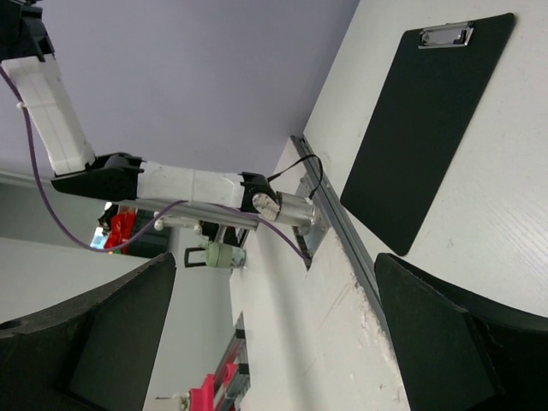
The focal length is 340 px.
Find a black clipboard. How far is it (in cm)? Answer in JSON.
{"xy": [443, 64], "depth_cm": 44.8}
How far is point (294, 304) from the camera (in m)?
0.721
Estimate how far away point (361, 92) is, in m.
0.642
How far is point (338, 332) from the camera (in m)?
0.547
